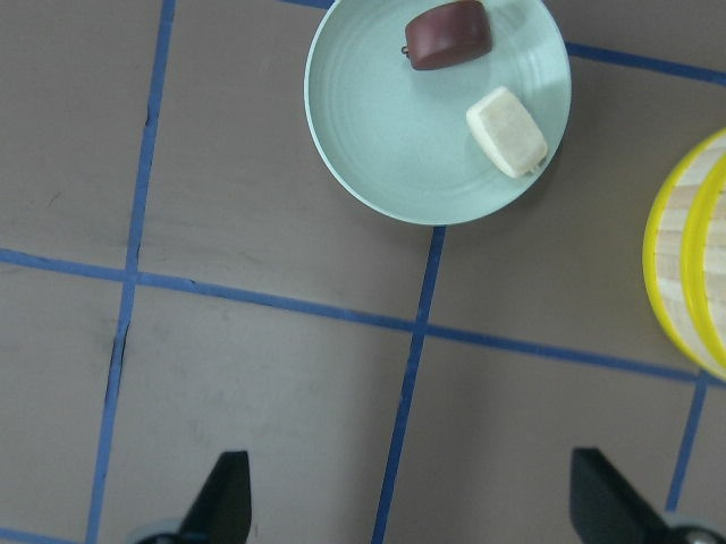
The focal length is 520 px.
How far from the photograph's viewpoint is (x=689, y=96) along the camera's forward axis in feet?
1.36

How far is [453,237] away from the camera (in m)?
0.42

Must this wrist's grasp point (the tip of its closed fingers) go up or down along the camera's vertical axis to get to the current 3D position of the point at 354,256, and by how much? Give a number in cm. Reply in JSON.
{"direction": "up", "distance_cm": 7.0}

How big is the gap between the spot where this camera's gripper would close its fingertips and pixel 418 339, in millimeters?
273

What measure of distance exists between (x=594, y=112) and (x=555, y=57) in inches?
2.31

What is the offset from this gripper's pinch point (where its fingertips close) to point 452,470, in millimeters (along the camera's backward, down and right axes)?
(-282, 110, 59)

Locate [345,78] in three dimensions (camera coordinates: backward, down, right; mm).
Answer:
(-407, -149, -17)

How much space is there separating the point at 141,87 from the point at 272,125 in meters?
0.11

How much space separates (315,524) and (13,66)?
448 millimetres

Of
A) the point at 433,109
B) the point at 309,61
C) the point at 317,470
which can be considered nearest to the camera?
the point at 309,61

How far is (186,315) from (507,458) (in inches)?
11.52

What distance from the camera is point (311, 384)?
436 millimetres

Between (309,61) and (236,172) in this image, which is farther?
(236,172)

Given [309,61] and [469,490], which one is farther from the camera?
[469,490]

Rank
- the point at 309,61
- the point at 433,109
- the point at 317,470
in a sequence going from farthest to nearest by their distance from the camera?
1. the point at 317,470
2. the point at 433,109
3. the point at 309,61

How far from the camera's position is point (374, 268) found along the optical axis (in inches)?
16.83

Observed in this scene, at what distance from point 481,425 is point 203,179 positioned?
30.5cm

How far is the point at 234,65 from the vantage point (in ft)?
1.36

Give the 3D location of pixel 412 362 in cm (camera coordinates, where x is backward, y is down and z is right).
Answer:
(-43.4, 7.5, 3.7)

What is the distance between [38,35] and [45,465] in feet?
1.15

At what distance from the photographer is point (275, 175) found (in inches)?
16.57

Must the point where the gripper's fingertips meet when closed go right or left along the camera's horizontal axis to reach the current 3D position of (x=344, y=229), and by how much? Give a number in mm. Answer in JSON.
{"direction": "left", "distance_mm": 31}

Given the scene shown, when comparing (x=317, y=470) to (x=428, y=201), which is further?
(x=317, y=470)

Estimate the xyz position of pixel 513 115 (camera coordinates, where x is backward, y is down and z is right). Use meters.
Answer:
(-0.379, -0.113, 0.105)

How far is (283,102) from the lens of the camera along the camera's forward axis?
416 millimetres

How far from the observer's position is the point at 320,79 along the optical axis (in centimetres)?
39.8

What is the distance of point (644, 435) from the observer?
1.440 feet
